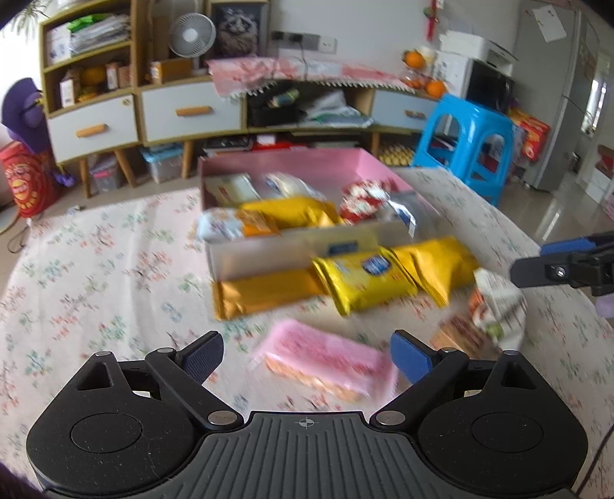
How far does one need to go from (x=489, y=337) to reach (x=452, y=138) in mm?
1466

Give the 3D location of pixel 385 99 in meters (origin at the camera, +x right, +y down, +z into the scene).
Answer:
(0.331, -0.711, 1.056)

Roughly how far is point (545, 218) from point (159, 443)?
204.9cm

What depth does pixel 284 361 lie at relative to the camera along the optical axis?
18.4 centimetres

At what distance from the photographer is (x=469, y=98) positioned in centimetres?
110.0

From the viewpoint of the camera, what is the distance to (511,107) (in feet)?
4.108

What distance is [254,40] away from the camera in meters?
0.928

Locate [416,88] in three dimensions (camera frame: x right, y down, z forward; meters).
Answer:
(0.555, -0.905, 1.188)

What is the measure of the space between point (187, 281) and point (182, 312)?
3.6 centimetres

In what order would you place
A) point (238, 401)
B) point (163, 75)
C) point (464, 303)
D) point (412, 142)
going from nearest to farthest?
point (238, 401) → point (464, 303) → point (163, 75) → point (412, 142)

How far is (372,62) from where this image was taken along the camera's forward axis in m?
1.152

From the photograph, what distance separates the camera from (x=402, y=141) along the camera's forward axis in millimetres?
1423

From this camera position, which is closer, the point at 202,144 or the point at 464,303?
the point at 464,303

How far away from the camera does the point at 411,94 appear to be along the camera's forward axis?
106.6cm

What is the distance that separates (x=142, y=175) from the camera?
3.320ft

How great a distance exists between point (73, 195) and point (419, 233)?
1327mm

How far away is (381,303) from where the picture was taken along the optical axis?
25.0cm

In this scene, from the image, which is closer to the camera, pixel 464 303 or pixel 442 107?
pixel 464 303

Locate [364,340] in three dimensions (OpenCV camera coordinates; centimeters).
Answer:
(4.5, 6.0, 22.1)

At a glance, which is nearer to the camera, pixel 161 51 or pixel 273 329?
pixel 273 329

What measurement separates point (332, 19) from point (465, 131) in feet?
2.614

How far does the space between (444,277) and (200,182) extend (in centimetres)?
27.1

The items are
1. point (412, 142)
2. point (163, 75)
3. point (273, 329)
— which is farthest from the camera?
point (412, 142)
